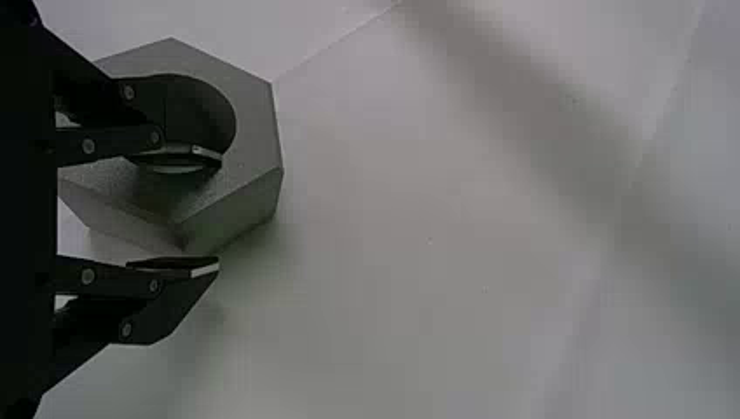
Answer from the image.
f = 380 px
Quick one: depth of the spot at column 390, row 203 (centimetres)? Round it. about 26 cm
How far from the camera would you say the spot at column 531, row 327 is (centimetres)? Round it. about 23 cm
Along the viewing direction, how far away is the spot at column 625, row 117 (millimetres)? about 352 mm
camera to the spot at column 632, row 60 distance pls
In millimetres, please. about 398 mm
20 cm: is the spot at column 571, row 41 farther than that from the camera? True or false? true
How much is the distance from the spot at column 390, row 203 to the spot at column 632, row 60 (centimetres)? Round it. about 34 cm
